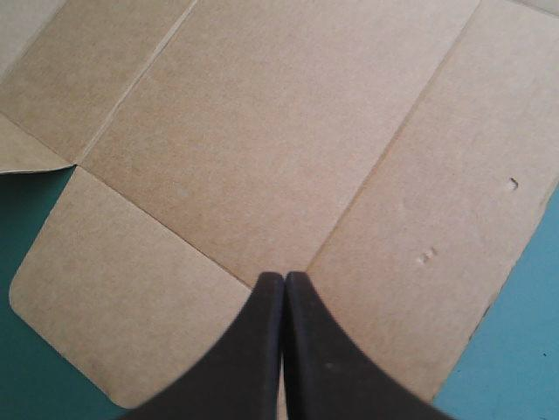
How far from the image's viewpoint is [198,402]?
6.2cm

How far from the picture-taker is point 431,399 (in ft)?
0.685

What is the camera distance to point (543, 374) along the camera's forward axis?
208mm

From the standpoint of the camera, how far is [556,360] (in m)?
0.208

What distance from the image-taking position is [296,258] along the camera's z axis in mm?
237

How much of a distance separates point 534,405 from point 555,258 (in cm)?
7.2

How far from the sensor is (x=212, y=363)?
0.075 metres

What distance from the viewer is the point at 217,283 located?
243mm

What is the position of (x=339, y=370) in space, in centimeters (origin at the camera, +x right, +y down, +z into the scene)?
(1.0, 3.1, 7.3)

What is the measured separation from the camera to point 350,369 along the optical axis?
2.91 inches

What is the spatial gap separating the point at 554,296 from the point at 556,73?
0.403ft

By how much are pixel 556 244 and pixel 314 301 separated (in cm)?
18.3

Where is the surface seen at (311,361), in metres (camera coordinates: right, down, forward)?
(0.006, 0.030, 0.076)

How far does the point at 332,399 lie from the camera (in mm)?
64

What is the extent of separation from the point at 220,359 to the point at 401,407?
31mm

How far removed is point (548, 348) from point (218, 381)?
0.204 metres

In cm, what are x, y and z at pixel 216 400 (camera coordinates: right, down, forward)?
(-0.9, 3.1, 6.3)

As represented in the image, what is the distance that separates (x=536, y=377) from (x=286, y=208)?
0.148m
